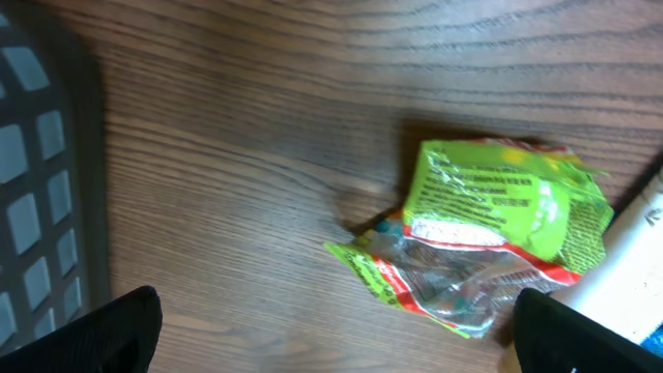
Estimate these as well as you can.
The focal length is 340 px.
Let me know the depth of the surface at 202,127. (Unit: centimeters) Roughly 20.4 centimeters
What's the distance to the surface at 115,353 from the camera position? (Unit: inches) Roughly 3.1 inches
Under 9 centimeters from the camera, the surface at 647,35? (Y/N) N
